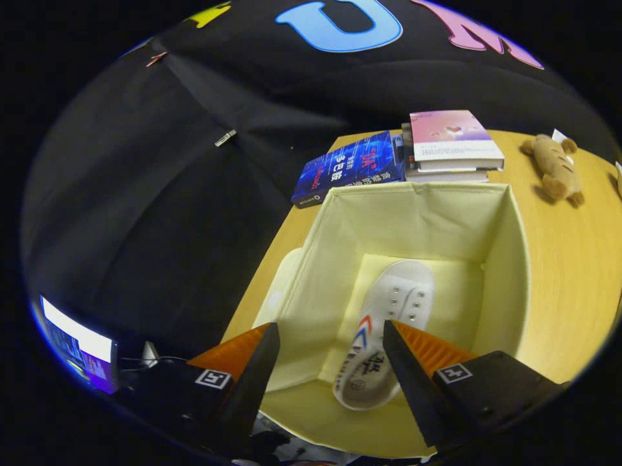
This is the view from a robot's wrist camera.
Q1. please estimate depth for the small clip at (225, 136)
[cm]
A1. 77.6 centimetres

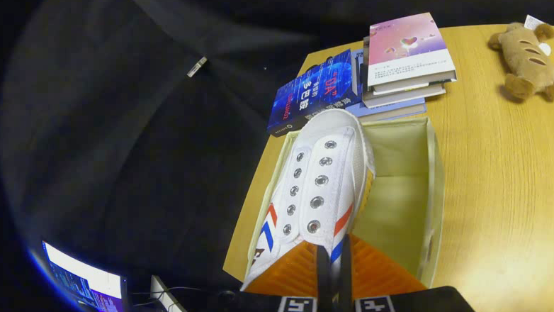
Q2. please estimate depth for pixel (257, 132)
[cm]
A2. 109.6 centimetres

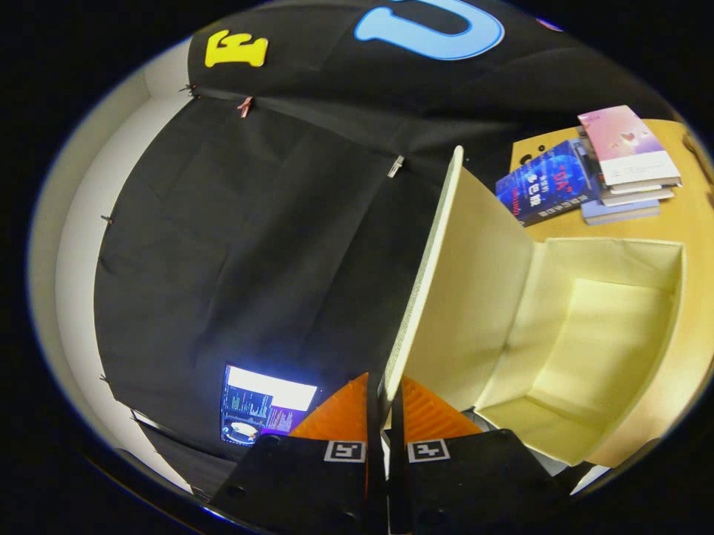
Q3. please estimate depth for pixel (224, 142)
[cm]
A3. 76.6 centimetres

